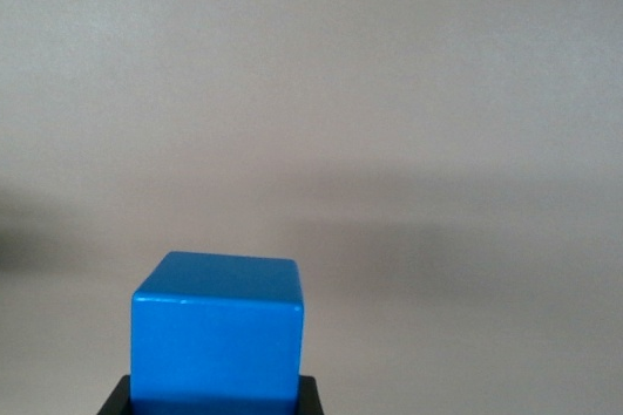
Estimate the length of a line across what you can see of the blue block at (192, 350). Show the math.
Physical span ≈ 5.0 cm
Endpoints: (131, 346), (299, 359)
Span in the image = √((299 - 131)² + (359 - 346)²) = 169 px
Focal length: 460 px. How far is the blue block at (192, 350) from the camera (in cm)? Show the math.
Depth = focal length · physical span / span in the image = 460 · 5.0 / 169 = 13.6 cm
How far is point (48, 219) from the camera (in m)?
0.448
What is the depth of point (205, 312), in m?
0.133
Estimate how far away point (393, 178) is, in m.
0.424
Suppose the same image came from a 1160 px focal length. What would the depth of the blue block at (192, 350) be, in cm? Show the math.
Depth = focal length · physical span / span in the image = 1160 · 5.0 / 169 = 34.3 cm
